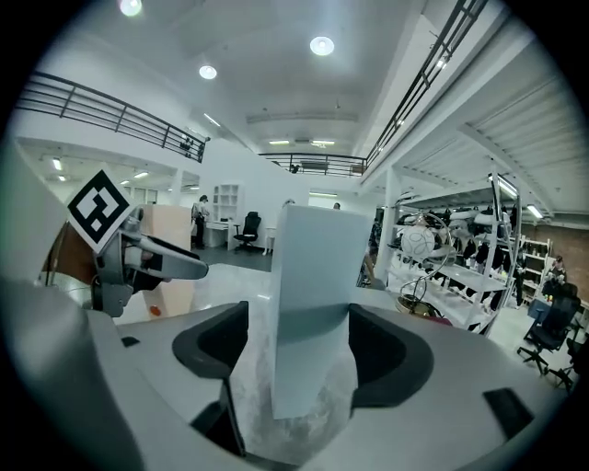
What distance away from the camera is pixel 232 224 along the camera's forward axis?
3.566 m

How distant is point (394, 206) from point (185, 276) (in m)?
3.045

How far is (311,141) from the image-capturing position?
6.929 metres

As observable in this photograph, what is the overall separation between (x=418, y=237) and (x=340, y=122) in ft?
24.699

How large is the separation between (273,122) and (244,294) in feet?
26.928

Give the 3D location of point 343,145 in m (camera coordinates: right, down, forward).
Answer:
(2.749, -5.463, 7.117)

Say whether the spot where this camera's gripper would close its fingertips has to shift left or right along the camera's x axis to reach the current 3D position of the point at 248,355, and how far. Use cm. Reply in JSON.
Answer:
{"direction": "left", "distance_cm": 11.3}

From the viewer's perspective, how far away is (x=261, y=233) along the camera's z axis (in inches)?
153.07

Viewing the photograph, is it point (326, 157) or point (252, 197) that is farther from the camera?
point (326, 157)

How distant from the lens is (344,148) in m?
7.271

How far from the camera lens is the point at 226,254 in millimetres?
3215

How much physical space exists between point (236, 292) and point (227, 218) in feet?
13.151

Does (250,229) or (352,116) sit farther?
(352,116)

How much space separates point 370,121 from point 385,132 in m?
1.926

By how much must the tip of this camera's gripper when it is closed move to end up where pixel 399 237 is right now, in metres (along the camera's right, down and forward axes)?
(1.996, -0.054, 2.230)

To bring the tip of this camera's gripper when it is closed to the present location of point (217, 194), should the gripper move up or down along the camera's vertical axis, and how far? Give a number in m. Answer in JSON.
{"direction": "up", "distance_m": 1.415}

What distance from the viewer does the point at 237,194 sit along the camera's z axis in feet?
12.355

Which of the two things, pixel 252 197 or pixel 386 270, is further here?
pixel 252 197

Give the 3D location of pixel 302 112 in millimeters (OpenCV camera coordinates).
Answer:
(228, -5708, 5050)

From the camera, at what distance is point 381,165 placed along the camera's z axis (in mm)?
2822

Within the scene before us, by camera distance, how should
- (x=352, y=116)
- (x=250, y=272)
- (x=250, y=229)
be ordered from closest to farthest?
(x=250, y=272), (x=250, y=229), (x=352, y=116)

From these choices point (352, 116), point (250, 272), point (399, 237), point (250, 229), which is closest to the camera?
point (250, 272)

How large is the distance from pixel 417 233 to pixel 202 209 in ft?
14.285

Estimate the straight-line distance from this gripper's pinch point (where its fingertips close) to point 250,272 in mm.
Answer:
715

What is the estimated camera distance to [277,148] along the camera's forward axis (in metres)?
7.932

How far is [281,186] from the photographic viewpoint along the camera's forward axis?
3787 mm

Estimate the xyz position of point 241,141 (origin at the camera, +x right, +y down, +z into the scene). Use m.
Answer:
(-2.960, -5.143, 6.208)
